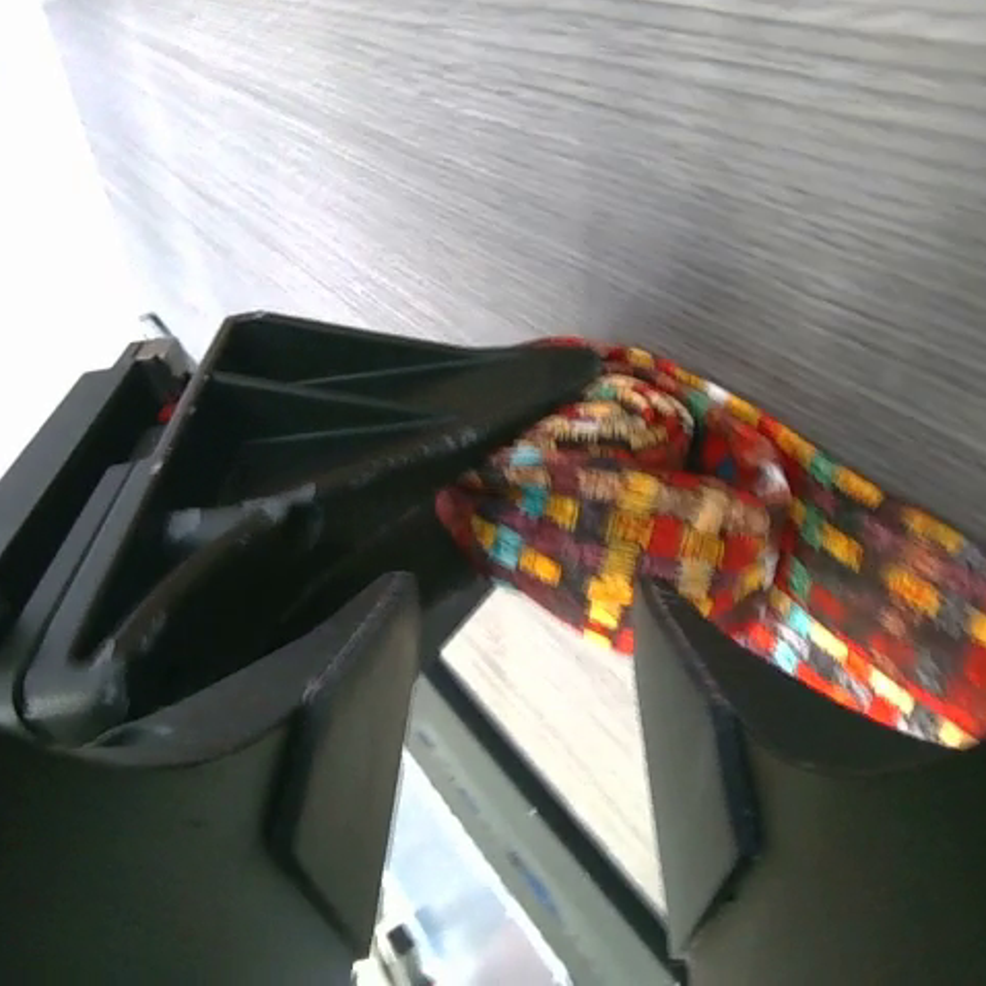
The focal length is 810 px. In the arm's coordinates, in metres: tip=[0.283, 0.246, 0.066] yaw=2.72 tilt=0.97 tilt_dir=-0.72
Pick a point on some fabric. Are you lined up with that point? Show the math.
Fabric: at (665, 479)
Spot straight below the gripper: (566, 566)
Gap right in the image ≈ 0.006 m
Gap up in the image ≈ 0.017 m
Image right, in the arm's axes = (cos(yaw), sin(yaw)) = (cos(2.72), sin(2.72)) = (-0.912, 0.409)
Image up, in the arm's axes = (-sin(yaw), cos(yaw)) = (-0.409, -0.912)
Move = gap right · image right + gap up · image up = 0.006 · (-0.912, 0.409) + 0.017 · (-0.409, -0.912) = (-0.012, -0.013) m
New position = tip + move = (0.283, 0.246) + (-0.012, -0.013) = (0.271, 0.233) m
Length of the move = √((-0.012)² + (-0.013)²) = 0.018 m
Lined up (within 0.02 m)? 0.018 < 0.02, so yes
